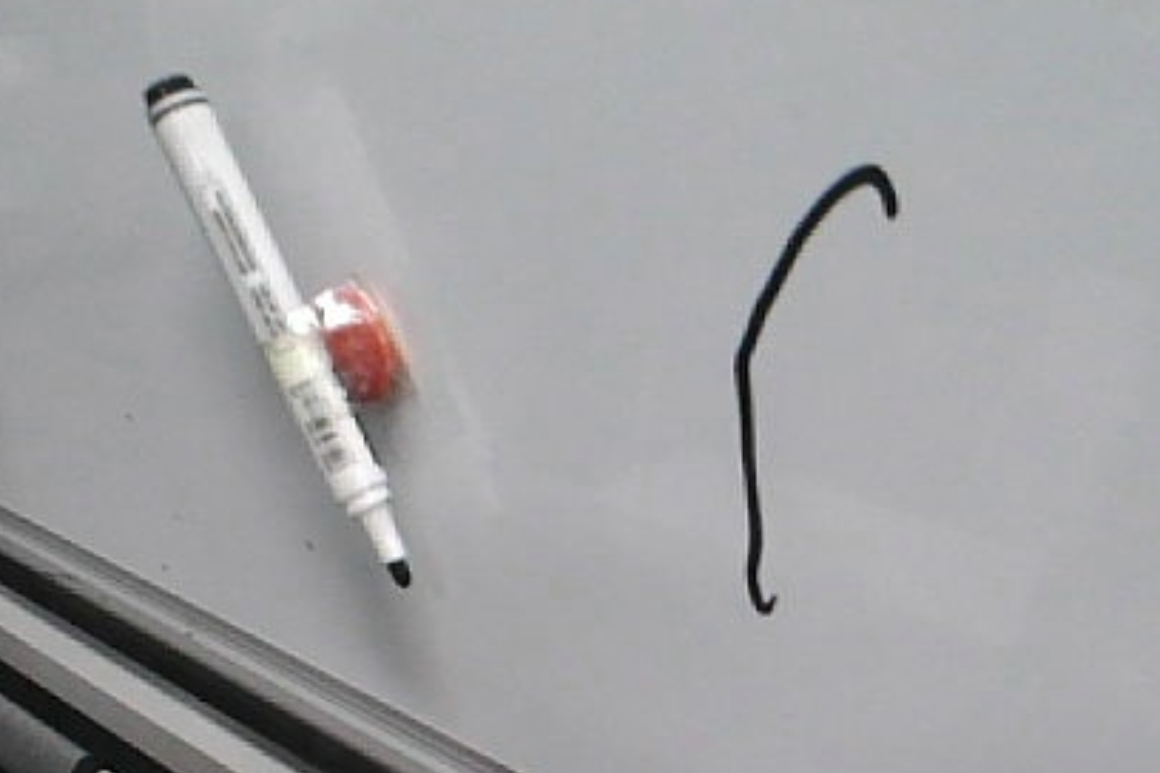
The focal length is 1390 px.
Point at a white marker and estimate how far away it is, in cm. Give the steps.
Location: (183, 123)
Edge pixels: (165, 81), (408, 579)
Apparent span = √((408 - 165)² + (579 - 81)²) = 554 px
Physical span ≈ 13.4 cm
Distance from the camera = focal length × physical span / apparent span = 1390 × 13.4 / 554 = 33.6 cm
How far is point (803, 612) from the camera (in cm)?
29.0
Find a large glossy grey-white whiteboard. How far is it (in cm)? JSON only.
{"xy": [1061, 728], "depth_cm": 25.9}
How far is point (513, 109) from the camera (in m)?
0.300
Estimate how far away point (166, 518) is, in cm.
45.7
